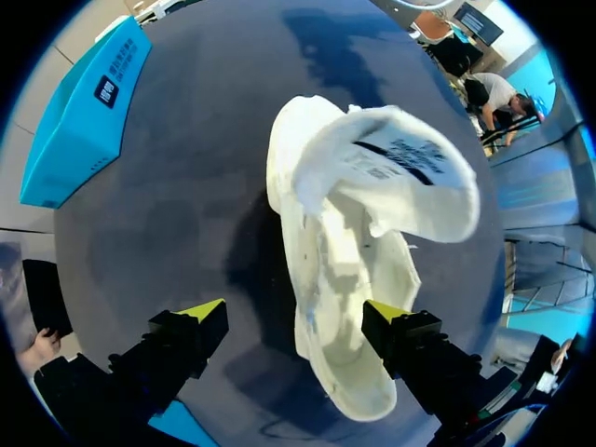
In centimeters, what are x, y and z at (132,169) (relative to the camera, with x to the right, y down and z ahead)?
(-23.7, -8.4, 20.3)

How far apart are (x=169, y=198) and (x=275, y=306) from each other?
0.179 m

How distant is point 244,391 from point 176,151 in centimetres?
33.2

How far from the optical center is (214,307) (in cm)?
8.7

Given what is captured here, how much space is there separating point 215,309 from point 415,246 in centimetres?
22.5

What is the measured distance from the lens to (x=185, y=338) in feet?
0.192

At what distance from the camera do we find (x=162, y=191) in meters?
0.203

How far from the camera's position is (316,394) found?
0.195 meters

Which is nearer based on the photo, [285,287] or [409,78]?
[285,287]

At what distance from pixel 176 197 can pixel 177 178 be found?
0.025 metres

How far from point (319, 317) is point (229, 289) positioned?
10.1cm

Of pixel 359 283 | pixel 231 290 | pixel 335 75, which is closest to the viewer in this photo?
pixel 359 283

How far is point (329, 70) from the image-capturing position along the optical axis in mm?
222

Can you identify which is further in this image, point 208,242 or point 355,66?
point 355,66

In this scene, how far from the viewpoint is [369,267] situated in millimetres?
180

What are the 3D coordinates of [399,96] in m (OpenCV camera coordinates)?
(0.159, -0.204, 0.224)

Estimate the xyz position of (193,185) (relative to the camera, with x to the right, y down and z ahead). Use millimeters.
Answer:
(-121, -50, 205)

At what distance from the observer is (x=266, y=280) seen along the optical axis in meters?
0.203

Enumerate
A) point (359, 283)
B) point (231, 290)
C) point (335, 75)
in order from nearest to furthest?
point (359, 283)
point (231, 290)
point (335, 75)

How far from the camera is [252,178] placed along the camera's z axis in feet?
0.683

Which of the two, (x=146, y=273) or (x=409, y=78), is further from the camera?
(x=409, y=78)

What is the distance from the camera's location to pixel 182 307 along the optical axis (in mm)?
196

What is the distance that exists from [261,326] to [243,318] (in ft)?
0.072
